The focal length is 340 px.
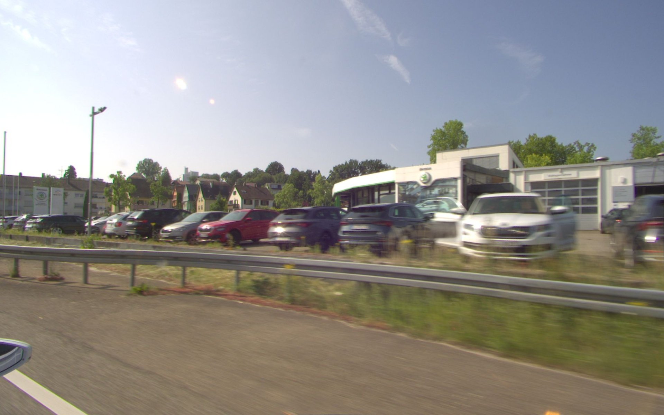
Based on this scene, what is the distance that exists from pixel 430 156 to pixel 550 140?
92.9 feet

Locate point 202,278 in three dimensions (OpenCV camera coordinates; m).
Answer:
(-3.23, 1.56, 8.46)

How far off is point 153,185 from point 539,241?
269 ft

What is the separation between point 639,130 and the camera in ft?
198

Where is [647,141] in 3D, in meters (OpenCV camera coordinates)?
(55.13, -12.14, 59.39)

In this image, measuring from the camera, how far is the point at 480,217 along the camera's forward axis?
289 inches

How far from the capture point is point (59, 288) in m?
7.27

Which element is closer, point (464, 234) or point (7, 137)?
point (464, 234)

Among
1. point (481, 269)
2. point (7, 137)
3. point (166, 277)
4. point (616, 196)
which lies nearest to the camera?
point (481, 269)

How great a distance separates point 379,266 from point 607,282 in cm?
304

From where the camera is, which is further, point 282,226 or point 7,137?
point 7,137

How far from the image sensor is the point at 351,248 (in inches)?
303

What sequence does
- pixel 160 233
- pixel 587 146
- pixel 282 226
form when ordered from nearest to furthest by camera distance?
pixel 282 226
pixel 160 233
pixel 587 146

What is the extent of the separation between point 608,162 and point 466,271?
23.5m

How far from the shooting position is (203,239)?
13480 millimetres

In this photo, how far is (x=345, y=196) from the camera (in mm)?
46025

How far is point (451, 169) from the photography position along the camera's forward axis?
22.9m

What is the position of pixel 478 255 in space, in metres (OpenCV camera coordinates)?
(2.42, 0.66, 5.63)

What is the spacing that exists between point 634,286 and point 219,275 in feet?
26.3

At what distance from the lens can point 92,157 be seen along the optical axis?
646 inches

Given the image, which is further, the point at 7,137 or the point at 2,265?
the point at 7,137

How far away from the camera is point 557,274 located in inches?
176

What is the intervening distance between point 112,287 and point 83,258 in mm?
1020
